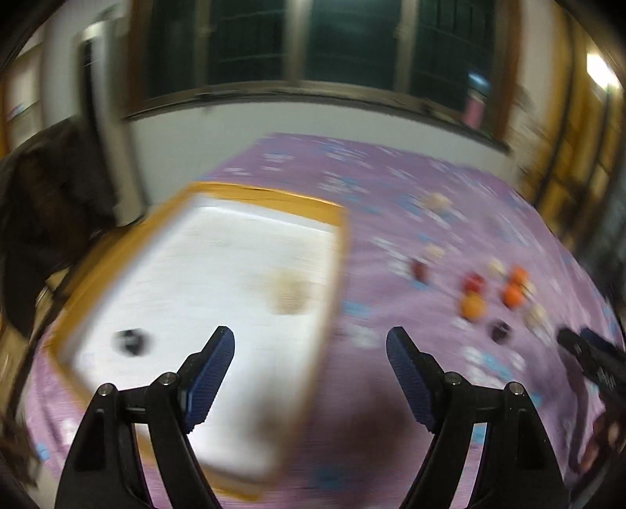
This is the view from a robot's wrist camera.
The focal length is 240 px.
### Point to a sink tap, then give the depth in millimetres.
No sink tap in view.

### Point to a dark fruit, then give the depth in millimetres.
(131, 341), 154 millimeters

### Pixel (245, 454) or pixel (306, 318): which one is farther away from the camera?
pixel (306, 318)

